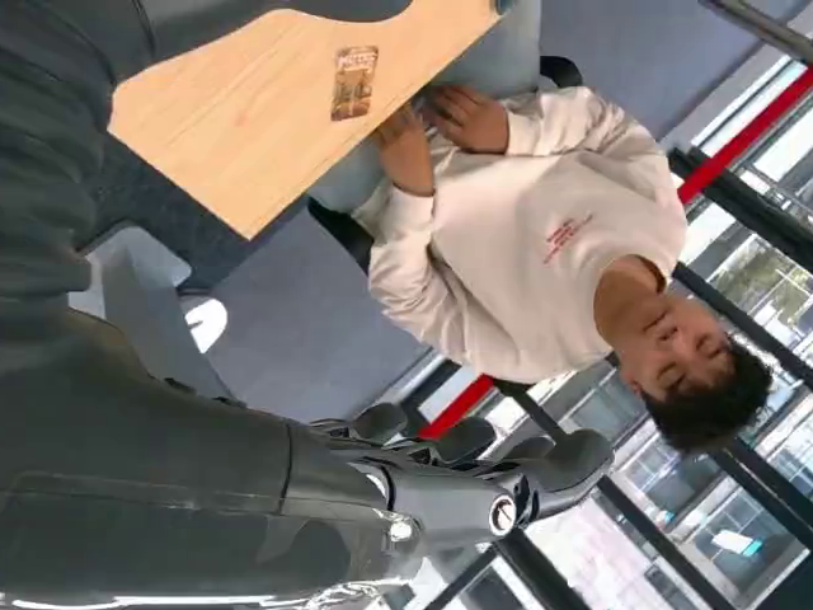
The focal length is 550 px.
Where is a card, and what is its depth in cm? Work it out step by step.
Position in the image: (356, 60)
Edge pixels: (351, 117), (358, 47)
Apparent size = sqrt((358 - 351)^2 + (117 - 47)^2) = 70 px
Physical size ≈ 8.1 cm
Depth = focal length * physical size / apparent size = 550 * 8.1 / 70 = 63.6 cm
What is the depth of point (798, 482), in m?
2.98
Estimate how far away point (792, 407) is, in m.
3.10
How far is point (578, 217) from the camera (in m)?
1.01
